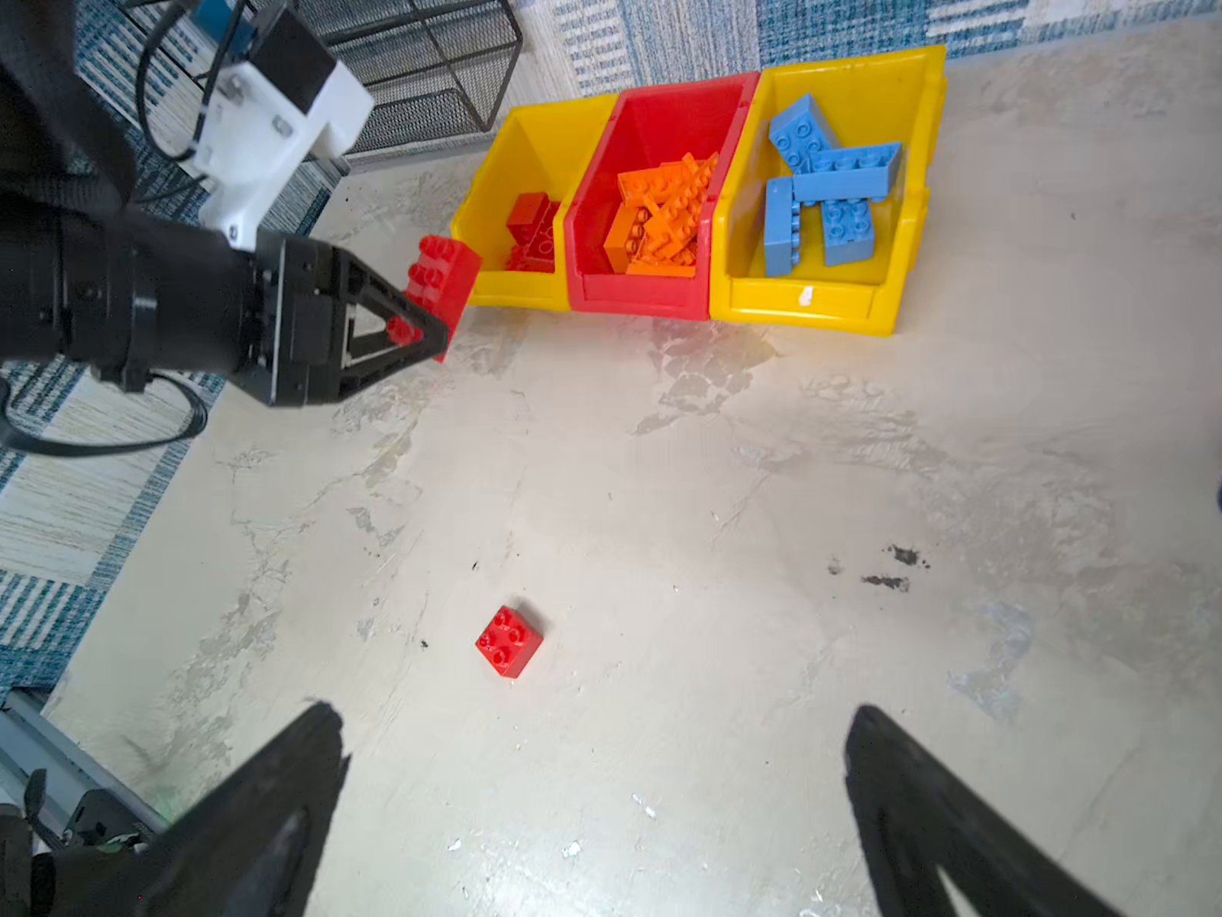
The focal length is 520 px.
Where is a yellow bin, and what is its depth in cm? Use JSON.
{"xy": [879, 97], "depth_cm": 36.7}
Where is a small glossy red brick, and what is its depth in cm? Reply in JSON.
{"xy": [507, 644], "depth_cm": 34.5}
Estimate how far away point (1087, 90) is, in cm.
37.3
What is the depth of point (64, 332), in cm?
17.2
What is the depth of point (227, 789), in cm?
7.2
